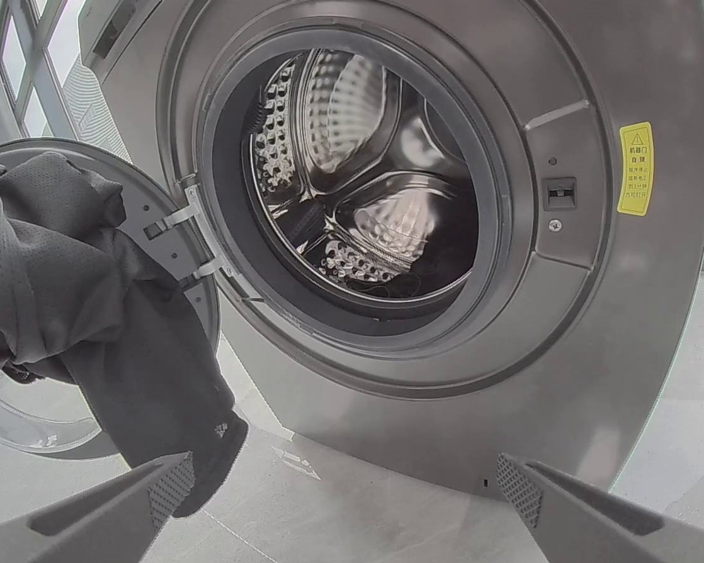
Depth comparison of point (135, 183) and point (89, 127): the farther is point (89, 127).
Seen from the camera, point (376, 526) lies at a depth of 39 cm.
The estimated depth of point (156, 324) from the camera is 17 cm.
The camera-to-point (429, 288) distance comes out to 43 cm.
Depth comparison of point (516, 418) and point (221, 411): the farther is point (516, 418).
